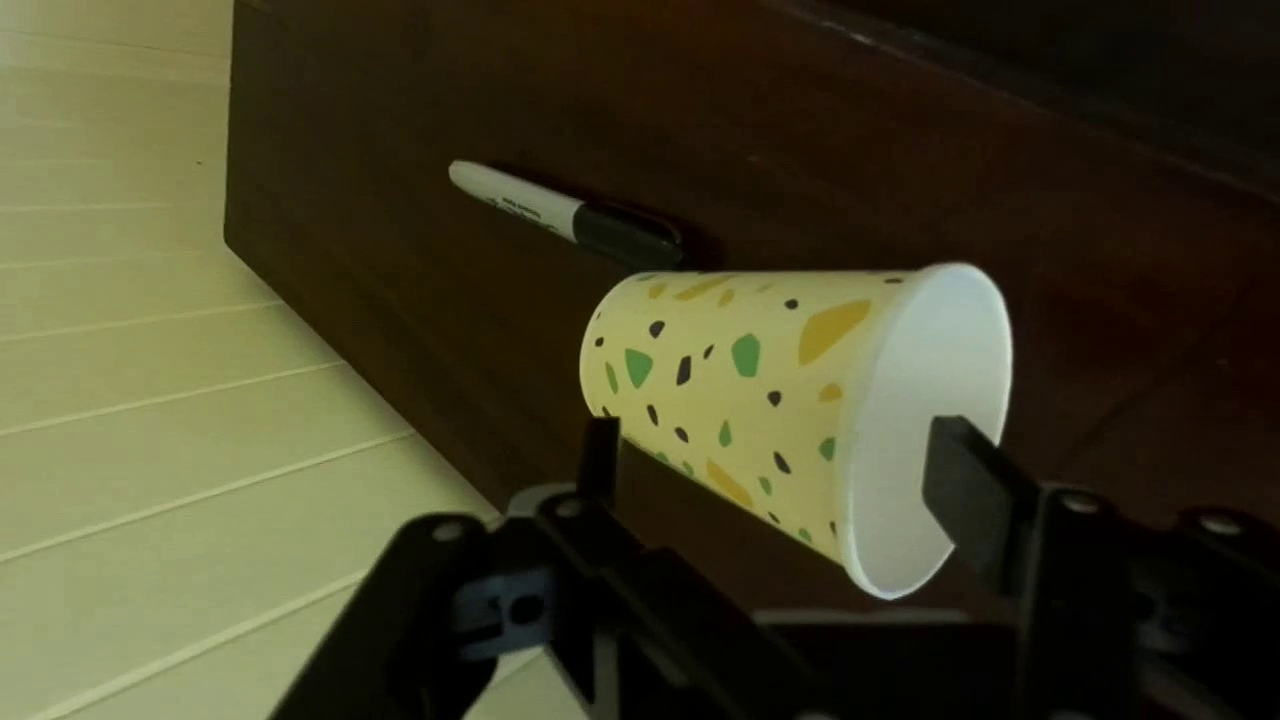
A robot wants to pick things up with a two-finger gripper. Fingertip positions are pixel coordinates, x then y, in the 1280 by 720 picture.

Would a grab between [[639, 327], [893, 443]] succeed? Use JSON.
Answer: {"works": false, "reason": "too_narrow"}

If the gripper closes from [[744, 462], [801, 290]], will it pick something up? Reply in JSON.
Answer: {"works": false, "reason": "too_narrow"}

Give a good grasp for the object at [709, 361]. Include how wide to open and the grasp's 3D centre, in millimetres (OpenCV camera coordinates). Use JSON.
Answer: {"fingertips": [[727, 504], [783, 232]], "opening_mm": 87, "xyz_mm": [32, 4, 215]}

